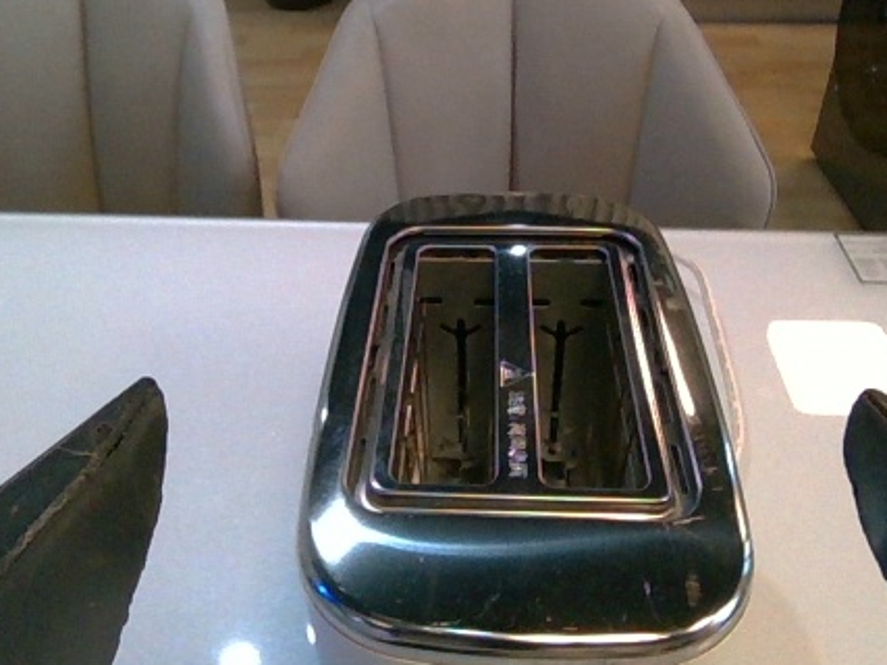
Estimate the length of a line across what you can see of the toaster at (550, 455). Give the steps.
True size ≈ 14.7 cm
Endpoints: (310, 455), (734, 455)
Size in the image = 734 - 310 = 424 px
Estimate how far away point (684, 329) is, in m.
0.340
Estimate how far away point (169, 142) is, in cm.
93.3
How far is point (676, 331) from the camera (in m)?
0.339
